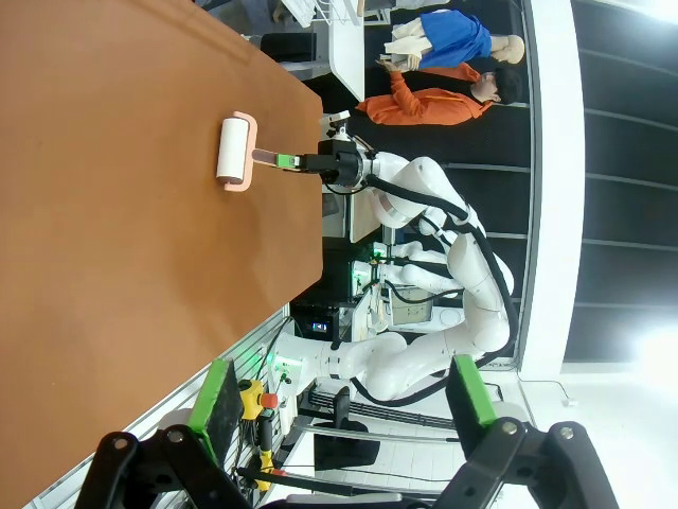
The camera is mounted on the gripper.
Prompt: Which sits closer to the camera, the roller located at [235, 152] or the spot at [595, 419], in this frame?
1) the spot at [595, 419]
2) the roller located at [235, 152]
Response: 2

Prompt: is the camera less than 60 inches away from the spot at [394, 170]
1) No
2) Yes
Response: 2

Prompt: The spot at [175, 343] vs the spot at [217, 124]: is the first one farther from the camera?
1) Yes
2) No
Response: 2

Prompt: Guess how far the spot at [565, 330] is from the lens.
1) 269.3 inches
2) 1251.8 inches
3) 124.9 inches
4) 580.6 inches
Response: 3

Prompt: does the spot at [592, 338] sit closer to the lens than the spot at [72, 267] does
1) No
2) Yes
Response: 1

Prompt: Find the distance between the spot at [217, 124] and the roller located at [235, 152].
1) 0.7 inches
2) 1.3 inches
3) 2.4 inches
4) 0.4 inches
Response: 3

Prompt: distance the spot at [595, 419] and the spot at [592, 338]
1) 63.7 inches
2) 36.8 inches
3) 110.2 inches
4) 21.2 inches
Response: 2

